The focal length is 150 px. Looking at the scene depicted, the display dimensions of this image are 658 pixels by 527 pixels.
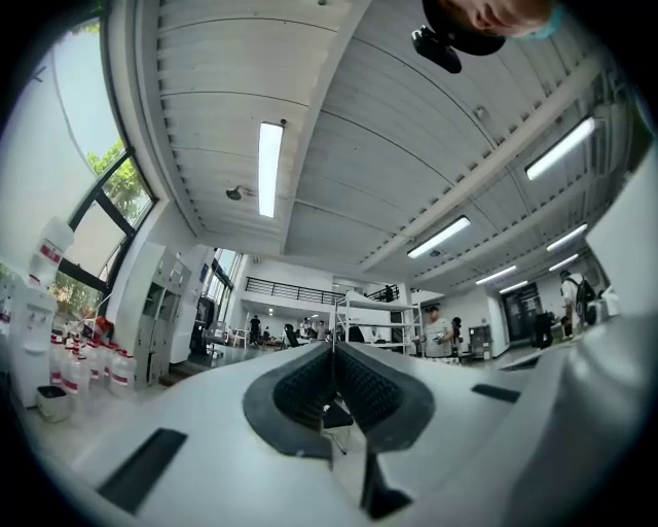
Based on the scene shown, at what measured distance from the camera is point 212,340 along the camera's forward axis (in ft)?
10.534

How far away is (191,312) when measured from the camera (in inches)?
85.54

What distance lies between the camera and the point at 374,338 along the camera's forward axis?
560.3 cm

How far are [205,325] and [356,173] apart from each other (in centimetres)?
447.4

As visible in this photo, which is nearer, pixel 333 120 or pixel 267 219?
pixel 333 120

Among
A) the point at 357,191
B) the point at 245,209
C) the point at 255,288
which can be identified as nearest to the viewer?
the point at 357,191

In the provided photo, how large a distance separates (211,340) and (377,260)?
4490mm

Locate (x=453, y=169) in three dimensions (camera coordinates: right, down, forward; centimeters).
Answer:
(148.7, -114.9, 138.1)

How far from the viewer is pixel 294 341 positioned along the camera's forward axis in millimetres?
2833

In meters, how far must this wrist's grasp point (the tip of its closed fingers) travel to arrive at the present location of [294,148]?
1.878

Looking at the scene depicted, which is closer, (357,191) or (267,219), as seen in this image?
(357,191)

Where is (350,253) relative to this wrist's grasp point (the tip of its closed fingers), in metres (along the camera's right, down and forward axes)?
(0.433, -0.299, 3.211)

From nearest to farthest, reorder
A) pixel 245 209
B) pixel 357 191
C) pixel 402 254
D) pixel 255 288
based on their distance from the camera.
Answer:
1. pixel 357 191
2. pixel 245 209
3. pixel 402 254
4. pixel 255 288

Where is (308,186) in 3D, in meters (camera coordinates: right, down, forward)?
(-0.268, -1.012, 1.863)

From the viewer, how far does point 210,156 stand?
138.6 cm

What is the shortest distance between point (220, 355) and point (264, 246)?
295.8 centimetres

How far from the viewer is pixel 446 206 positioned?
66.78 inches

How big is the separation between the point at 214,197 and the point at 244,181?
687mm

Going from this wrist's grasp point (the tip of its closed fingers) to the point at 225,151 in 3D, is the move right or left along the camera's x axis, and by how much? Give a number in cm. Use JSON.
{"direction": "left", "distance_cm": 122.1}

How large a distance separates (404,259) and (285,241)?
2.622 metres

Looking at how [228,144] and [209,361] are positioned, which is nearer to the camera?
[228,144]

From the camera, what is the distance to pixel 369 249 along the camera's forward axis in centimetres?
312.0

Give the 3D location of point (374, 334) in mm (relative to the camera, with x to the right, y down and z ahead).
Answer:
(1795, 2756, 5751)

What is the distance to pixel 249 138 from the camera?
49.82 inches

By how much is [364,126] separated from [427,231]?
2019 millimetres

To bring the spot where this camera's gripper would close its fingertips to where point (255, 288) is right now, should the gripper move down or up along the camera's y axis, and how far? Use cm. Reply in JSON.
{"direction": "down", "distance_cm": 75.6}

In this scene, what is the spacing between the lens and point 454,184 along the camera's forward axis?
1.555 meters
